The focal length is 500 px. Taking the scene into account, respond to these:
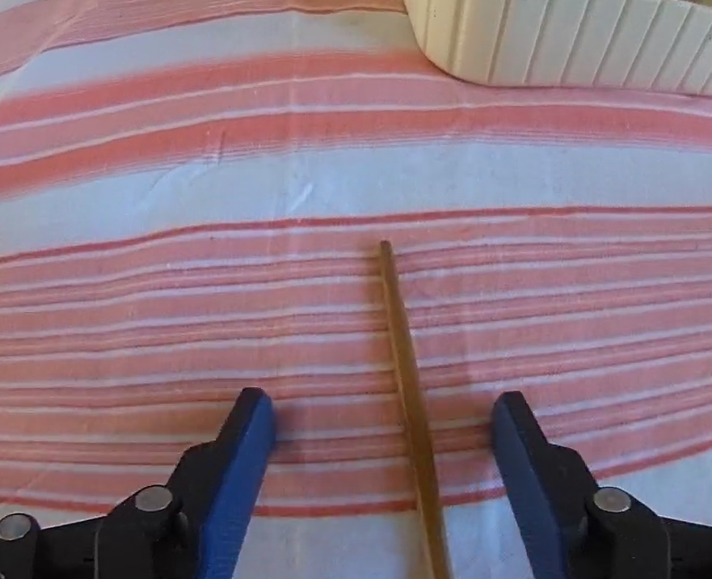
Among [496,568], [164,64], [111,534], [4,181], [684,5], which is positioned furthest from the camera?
[164,64]

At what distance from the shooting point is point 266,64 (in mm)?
177

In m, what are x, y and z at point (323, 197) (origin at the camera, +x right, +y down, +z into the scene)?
(-0.010, -0.028, 0.150)

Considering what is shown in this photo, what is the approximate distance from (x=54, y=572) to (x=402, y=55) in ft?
0.64

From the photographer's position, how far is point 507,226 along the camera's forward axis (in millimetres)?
145

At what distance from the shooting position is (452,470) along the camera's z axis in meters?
0.12

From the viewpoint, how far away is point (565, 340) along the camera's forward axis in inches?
5.10

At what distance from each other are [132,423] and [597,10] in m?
0.20

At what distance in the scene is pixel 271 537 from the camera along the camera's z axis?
111mm

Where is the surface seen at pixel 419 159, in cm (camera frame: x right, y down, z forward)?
(2.0, -4.2, 15.6)

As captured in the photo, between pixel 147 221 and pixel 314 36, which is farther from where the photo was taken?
pixel 314 36

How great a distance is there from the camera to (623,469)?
0.373ft

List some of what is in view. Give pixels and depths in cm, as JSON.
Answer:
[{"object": "wooden chopstick", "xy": [425, 470], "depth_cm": 11.7}, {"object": "striped tablecloth", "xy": [141, 194], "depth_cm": 15.3}]

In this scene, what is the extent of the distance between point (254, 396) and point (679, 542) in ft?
0.31

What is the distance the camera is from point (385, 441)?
12.0 centimetres

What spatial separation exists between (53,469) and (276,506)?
0.218 feet

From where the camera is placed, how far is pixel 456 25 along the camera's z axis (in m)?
0.15

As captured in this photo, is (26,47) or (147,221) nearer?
(147,221)
